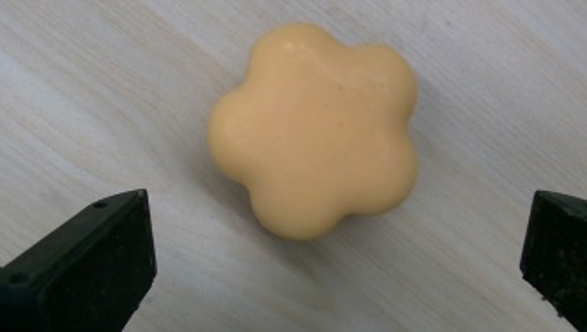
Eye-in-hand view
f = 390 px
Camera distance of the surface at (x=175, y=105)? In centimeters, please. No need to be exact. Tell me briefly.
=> Maybe 14 cm.
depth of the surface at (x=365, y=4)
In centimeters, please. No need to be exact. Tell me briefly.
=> Close to 14 cm.
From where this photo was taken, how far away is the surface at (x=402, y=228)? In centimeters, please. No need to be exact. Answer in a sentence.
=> The surface at (x=402, y=228) sits about 15 cm away.
